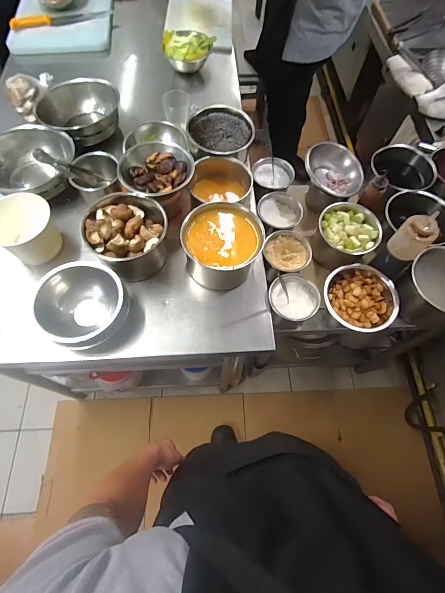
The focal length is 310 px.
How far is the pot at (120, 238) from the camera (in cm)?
70.6
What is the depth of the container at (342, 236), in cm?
83.6
